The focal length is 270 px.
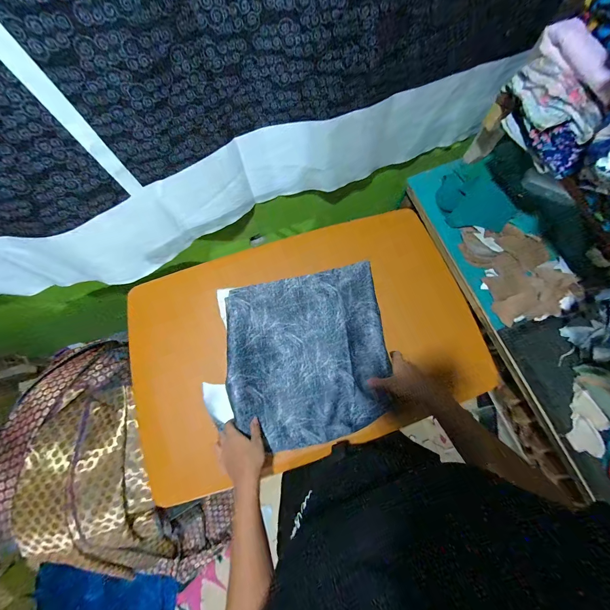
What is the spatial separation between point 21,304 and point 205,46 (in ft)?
3.936

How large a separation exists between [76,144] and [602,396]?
1174mm

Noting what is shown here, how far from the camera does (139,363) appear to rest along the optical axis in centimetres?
60.9

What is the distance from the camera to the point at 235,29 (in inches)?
16.69

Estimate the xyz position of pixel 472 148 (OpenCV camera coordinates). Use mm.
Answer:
(504, -469, 824)

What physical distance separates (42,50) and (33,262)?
0.518 metres

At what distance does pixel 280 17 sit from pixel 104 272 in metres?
0.702

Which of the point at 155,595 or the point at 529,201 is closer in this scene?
the point at 529,201

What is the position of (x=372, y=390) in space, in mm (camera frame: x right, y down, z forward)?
(126, 158, 509)

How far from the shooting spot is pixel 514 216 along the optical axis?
786 mm

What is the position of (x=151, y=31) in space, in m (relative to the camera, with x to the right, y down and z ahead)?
(-0.211, -0.375, 0.377)

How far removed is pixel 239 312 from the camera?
1.960 ft

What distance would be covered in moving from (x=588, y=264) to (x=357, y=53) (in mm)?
843

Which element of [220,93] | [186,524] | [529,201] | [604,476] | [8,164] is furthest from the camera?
[186,524]

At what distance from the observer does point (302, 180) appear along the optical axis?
31.29 inches

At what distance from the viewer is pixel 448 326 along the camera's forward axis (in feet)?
2.148

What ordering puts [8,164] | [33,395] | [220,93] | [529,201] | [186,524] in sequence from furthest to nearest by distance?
[186,524], [529,201], [33,395], [220,93], [8,164]

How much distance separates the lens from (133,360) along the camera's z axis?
60.3 cm

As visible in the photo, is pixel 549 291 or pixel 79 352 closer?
pixel 549 291

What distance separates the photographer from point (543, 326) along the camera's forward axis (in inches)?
27.84

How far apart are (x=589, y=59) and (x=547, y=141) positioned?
0.116m

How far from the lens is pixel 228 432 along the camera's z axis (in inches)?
20.17

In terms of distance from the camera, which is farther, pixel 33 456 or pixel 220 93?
pixel 33 456
